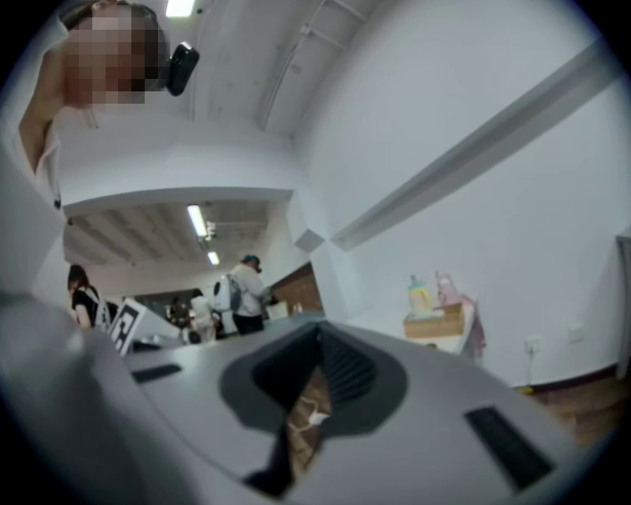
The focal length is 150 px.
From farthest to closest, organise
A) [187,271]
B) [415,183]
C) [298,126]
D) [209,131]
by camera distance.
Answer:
[187,271], [298,126], [209,131], [415,183]

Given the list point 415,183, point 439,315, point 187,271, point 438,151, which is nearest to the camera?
point 439,315

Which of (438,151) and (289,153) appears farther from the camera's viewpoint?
(289,153)

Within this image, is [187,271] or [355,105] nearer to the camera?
[355,105]

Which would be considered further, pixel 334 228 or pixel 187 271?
pixel 187 271

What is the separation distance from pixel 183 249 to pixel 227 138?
518.4 centimetres

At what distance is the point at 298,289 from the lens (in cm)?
265.7

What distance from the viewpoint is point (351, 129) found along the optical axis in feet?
3.250

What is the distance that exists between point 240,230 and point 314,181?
3.093m

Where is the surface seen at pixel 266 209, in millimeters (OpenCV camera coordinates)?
(-1181, -1017, 3546)

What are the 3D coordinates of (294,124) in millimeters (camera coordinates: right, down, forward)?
(-273, -1671, 1671)

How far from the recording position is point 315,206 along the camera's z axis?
1.501 m

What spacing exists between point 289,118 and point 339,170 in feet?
3.937

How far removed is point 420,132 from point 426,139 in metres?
0.055

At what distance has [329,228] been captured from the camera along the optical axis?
4.537 feet

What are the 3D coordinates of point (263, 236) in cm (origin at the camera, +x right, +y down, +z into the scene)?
(-138.8, -41.8, 398.3)

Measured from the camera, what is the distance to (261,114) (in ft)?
4.974

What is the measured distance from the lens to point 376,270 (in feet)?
3.904

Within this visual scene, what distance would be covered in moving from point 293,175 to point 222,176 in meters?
0.763

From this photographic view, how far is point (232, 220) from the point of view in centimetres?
351.8

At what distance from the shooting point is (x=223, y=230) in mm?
3501

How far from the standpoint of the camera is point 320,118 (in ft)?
4.198

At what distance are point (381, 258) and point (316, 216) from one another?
70.9 centimetres
